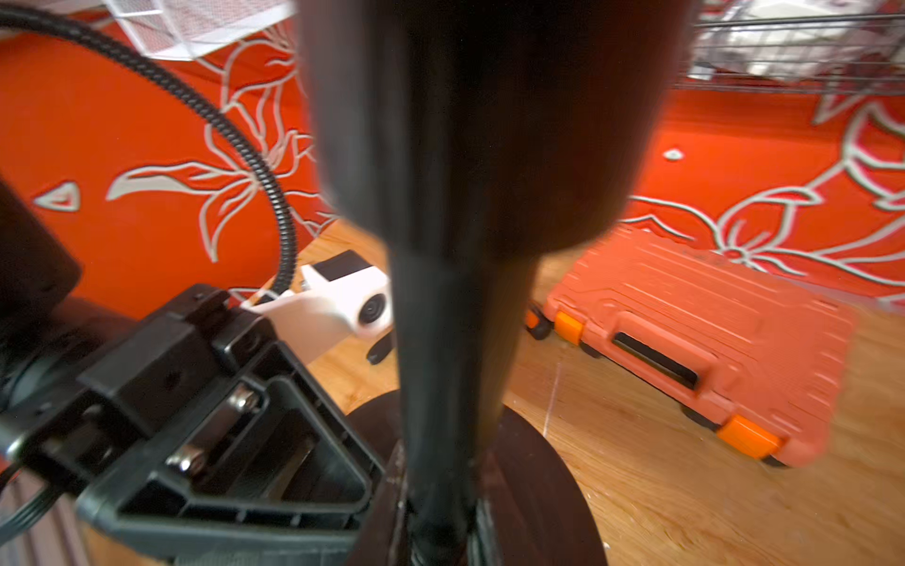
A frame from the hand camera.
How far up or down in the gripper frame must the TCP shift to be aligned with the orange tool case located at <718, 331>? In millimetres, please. down by 119 mm
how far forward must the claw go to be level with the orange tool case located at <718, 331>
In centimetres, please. roughly 22.7 cm
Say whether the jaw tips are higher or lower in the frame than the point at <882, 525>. higher
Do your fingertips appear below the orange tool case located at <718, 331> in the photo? yes
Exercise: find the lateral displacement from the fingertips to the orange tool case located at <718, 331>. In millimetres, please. right by 301 mm
